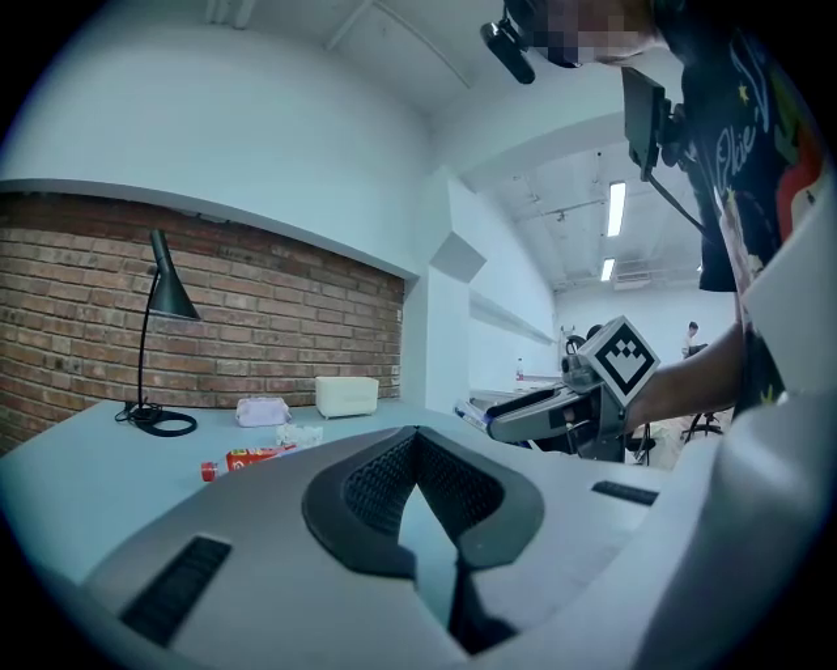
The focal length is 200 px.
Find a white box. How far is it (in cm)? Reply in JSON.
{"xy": [341, 397], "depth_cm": 60.2}
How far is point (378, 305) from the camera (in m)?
0.992
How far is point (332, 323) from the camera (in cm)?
81.2
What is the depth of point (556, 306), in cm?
487.2
